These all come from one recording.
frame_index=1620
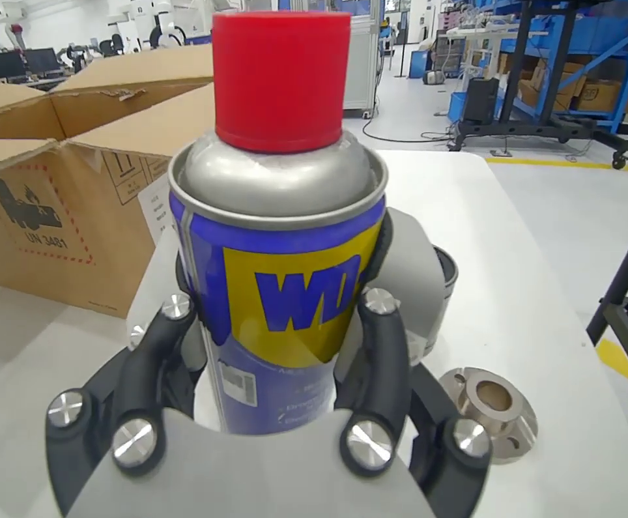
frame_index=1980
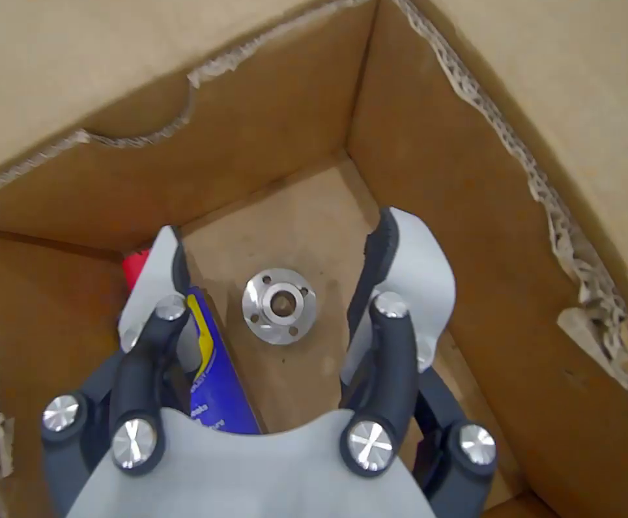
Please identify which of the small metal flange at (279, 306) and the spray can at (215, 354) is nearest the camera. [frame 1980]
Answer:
The spray can
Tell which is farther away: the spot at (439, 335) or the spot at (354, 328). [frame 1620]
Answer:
The spot at (439, 335)
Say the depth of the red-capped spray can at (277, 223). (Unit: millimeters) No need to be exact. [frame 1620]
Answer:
71 mm
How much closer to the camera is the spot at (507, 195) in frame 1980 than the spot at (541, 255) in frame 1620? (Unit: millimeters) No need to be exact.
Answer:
209 mm
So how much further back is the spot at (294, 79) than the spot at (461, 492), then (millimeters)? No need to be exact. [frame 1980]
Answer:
72 mm
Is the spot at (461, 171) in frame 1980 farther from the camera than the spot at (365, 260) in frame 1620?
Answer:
Yes
